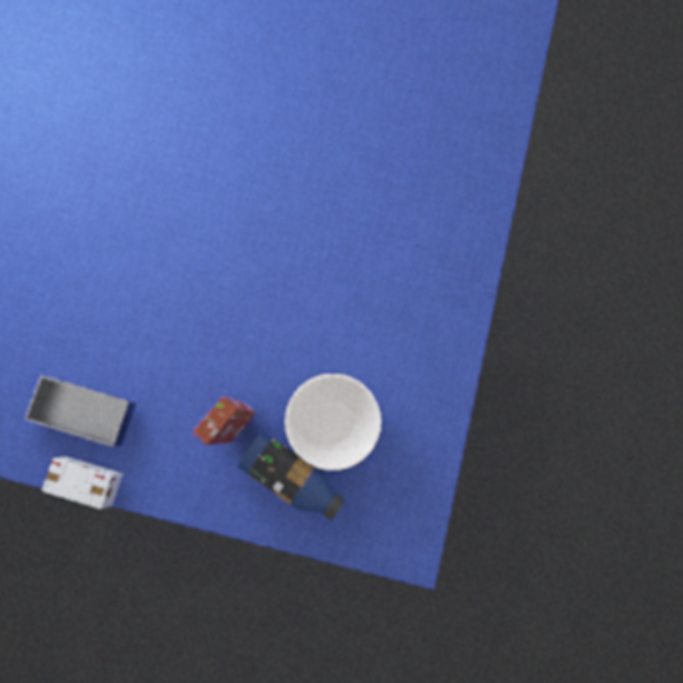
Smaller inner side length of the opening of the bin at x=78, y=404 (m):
0.052
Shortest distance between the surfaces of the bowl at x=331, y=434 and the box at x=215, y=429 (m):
0.042
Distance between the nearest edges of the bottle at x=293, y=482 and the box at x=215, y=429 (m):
0.025
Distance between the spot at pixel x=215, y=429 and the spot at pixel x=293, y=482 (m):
0.120
